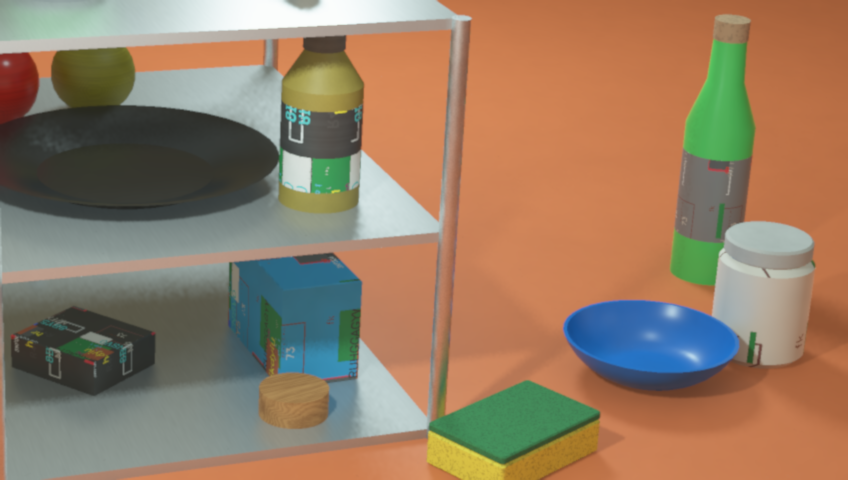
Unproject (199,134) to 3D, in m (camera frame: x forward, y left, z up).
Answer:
(1.482, 0.170, 0.080)

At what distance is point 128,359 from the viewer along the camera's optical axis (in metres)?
1.450

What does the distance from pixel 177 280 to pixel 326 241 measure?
0.343 metres

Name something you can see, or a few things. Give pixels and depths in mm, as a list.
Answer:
- box [83, 350]: 1433 mm
- bowl [650, 343]: 1569 mm

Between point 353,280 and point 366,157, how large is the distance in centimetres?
10.2

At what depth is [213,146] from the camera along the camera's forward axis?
146.4 centimetres

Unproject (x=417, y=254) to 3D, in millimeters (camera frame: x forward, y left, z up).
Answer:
(1738, 6, -13)

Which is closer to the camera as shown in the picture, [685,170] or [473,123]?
[685,170]

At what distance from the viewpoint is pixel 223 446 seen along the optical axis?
1.364 metres

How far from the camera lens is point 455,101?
1312 millimetres

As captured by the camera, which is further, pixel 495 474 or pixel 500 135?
pixel 500 135

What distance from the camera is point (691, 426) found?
57.10 inches

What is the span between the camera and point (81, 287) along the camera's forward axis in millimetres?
1609

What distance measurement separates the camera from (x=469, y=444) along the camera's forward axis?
1.337m

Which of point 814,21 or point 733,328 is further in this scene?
point 814,21

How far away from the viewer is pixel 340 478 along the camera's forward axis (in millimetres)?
1346

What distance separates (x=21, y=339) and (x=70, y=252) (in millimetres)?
192

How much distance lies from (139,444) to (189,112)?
282mm
